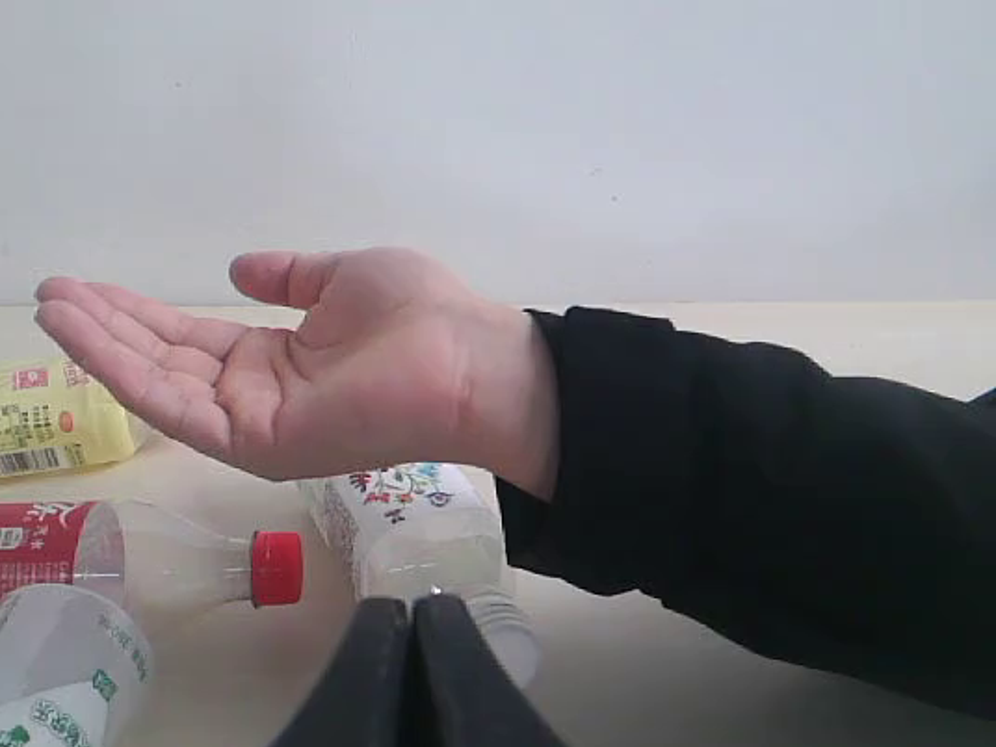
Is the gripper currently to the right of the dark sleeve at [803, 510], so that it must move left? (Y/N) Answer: N
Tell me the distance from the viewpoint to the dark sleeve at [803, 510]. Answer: 24.4 cm
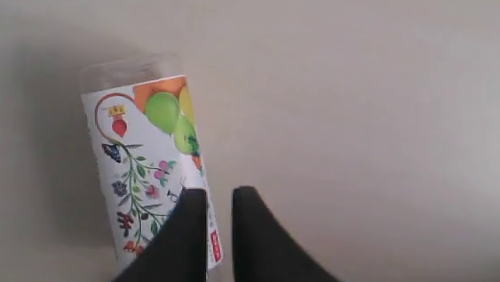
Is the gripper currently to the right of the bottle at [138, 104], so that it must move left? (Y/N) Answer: Y
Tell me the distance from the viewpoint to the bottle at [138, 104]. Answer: 24.4 cm
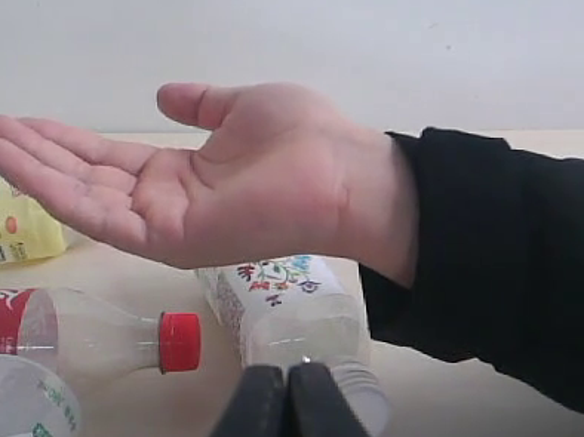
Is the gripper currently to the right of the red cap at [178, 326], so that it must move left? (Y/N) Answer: Y
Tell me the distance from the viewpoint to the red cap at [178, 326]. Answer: 36.0 cm
